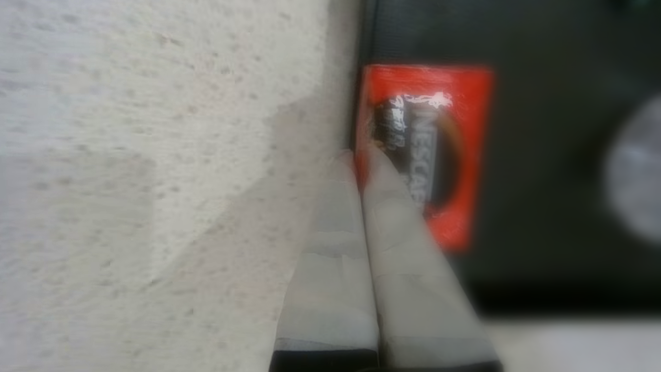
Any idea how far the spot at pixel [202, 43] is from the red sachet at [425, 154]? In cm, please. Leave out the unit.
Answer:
9.2
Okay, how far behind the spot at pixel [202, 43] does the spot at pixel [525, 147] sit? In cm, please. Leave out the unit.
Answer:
3.1
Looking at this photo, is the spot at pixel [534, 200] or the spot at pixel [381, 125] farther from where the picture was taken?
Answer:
spot at pixel [534, 200]
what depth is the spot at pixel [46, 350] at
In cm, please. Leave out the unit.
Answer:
16.6
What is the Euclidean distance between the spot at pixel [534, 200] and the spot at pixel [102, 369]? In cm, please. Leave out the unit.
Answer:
19.9
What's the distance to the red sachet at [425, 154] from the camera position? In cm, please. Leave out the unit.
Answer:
16.2
